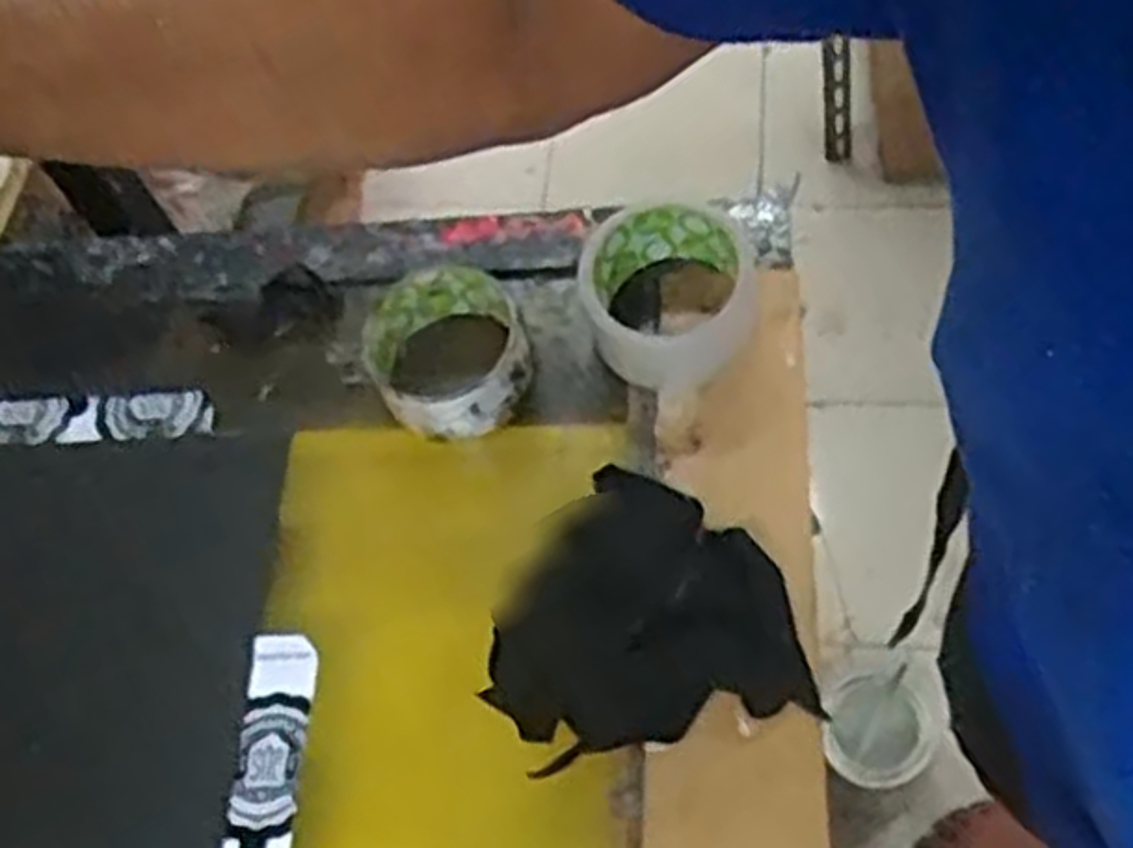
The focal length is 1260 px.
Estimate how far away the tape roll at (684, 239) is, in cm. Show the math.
Edges: (667, 202), (668, 394)
Actual span ≈ 10.2 cm
Span in pixels = √((668 − 667)² + (394 − 202)²) = 192 px
Distance from the camera = focal length × actual span ÷ span in pixels = 1260 × 10.2 ÷ 192 = 66.9 cm
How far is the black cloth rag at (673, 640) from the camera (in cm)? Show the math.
Edges: (477, 695), (796, 625)
Actual span ≈ 15.3 cm
Span in pixels = √((796 − 477)² + (695 − 625)²) = 327 px
Distance from the camera = focal length × actual span ÷ span in pixels = 1260 × 15.3 ÷ 327 = 59.0 cm
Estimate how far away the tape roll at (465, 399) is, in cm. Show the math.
Edges: (448, 266), (448, 441)
Actual span ≈ 9.2 cm
Span in pixels = 441 − 266 = 175 px
Distance from the camera = focal length × actual span ÷ span in pixels = 1260 × 9.2 ÷ 175 = 66.2 cm
